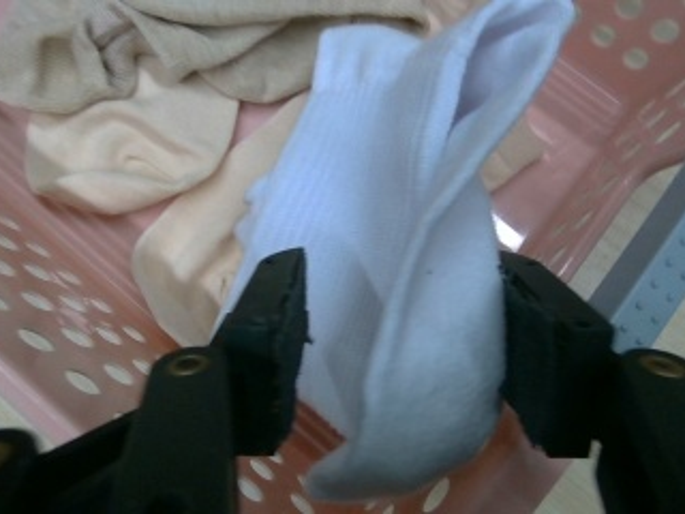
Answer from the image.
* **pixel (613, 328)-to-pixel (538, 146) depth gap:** 11.4 centimetres
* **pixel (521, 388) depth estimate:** 8.0 centimetres
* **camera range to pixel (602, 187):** 15.2 centimetres
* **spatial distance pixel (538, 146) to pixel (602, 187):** 3.7 centimetres
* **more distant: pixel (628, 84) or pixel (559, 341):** pixel (628, 84)
